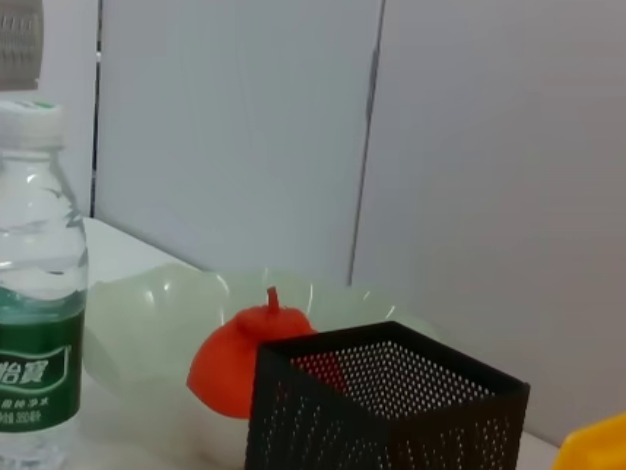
Question: State how much farther from the camera the surface at (165, 202) is than the surface at (310, 288).
[a] 230 mm
[b] 343 mm
Answer: [a] 230 mm

Question: What's the camera depth reading for the surface at (275, 451)?
[a] 321 mm
[b] 607 mm
Answer: [a] 321 mm

Question: Depth to the surface at (82, 28), please.
[a] 141 mm
[b] 881 mm
[c] 479 mm
[d] 260 mm
Answer: [b] 881 mm

Question: Tell me if the surface at (215, 2) is nearer to the camera than 500 mm.
[a] No
[b] Yes
Answer: [a] No

Question: How far away from the viewer does the surface at (394, 27) sit?
[a] 358 mm
[b] 594 mm
Answer: [b] 594 mm

